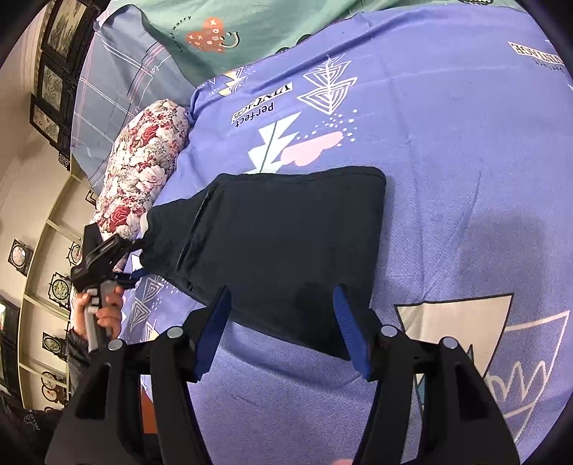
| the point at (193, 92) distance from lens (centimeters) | 58 |
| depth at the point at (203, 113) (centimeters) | 59 |
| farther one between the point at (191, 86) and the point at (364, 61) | point at (191, 86) |
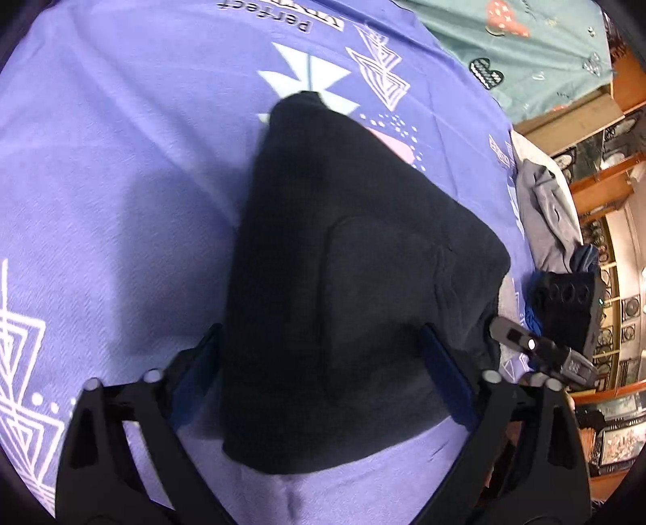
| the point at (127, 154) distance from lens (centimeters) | 10 |
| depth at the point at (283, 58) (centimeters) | 17 |
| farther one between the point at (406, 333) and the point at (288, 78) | point at (288, 78) |
